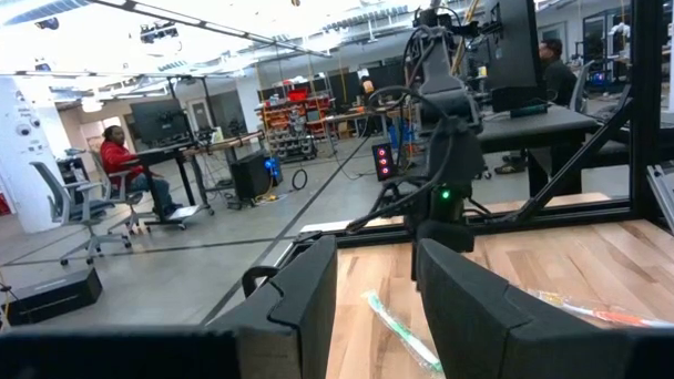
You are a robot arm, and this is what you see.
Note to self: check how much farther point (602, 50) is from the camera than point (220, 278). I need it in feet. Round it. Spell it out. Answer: Four feet.
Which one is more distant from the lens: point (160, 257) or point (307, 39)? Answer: Point (307, 39).
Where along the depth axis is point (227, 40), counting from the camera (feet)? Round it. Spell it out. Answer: Fifteen feet.
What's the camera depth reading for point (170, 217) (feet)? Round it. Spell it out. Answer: Eleven feet.
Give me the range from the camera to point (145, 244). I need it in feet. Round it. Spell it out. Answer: Ten feet.
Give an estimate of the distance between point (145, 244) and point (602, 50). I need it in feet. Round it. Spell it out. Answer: Fifteen feet.
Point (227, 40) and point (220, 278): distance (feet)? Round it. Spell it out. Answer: Twelve feet.
